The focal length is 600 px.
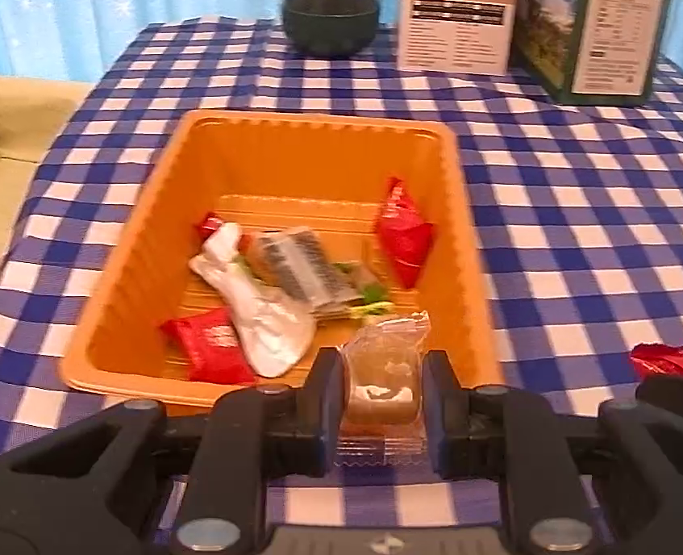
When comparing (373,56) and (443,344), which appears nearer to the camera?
(443,344)

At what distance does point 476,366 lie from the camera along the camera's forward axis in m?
0.285

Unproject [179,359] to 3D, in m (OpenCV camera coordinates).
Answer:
(-0.100, 0.051, 0.361)

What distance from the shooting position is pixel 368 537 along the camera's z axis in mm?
64

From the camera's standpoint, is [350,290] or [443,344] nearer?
[443,344]

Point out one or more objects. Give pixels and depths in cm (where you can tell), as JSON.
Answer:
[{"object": "grey barcode-printed packet", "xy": [295, 263], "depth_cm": 39.3}, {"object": "white crumpled wrapper", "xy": [261, 307], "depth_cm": 36.5}, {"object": "clear-wrapped brown cake square", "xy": [382, 392]}, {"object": "green cardboard box", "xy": [596, 9], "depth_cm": 54.9}]

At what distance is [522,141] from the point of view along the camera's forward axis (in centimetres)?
56.0

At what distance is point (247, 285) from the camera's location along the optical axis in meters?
0.373

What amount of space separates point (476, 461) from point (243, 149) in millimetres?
404

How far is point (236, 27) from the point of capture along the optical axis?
783 mm

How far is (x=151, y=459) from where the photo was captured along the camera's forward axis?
0.289 ft

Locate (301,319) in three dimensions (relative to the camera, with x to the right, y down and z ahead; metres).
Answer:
(-0.024, 0.025, 0.360)

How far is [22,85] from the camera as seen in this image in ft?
3.493

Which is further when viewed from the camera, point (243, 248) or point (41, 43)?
point (41, 43)

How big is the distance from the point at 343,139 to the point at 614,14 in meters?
0.350

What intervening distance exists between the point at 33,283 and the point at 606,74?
608 mm

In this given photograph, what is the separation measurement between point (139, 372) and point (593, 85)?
559 mm

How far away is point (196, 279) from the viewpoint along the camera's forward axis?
16.28 inches
